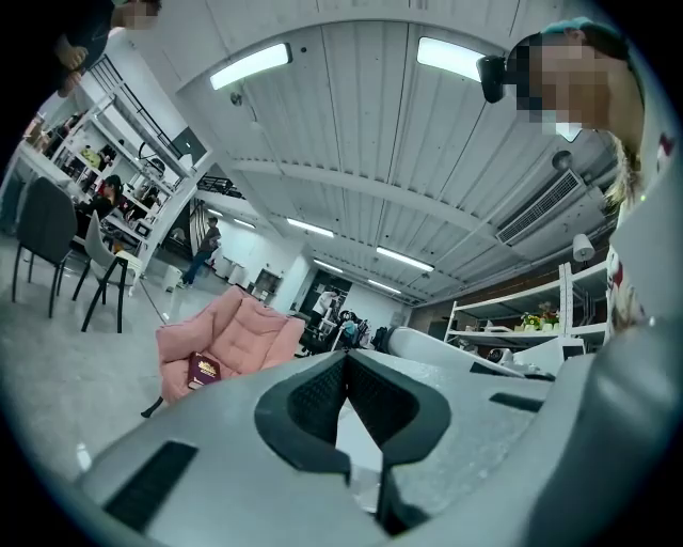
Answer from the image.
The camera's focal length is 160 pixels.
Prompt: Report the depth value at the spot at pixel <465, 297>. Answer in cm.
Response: approx. 334.9 centimeters

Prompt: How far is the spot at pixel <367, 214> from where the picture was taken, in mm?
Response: approx. 2940 millimeters

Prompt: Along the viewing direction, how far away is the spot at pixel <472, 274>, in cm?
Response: approx. 303.8 centimeters

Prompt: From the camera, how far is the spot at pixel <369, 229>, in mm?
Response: approx. 3383 millimeters

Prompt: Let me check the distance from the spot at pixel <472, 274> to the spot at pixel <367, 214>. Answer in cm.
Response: approx. 267.9 centimeters

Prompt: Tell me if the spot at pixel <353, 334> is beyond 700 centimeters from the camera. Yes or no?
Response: no

